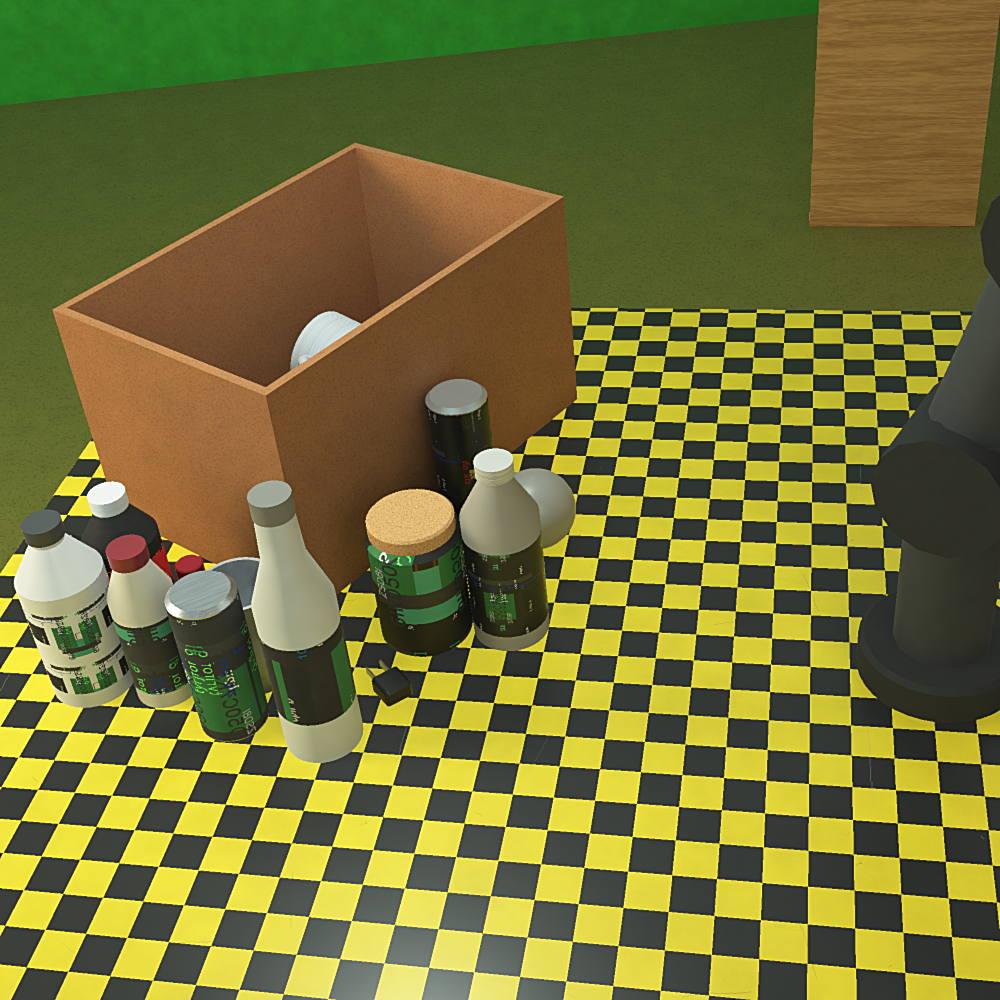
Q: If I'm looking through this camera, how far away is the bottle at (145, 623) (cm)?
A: About 110 cm
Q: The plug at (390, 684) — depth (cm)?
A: About 113 cm
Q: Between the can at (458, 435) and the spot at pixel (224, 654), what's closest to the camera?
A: The spot at pixel (224, 654)
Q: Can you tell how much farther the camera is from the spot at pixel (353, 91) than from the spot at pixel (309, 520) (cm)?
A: About 270 cm
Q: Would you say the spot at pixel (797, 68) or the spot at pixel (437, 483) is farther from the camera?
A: The spot at pixel (797, 68)
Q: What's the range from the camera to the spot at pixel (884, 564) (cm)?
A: About 121 cm
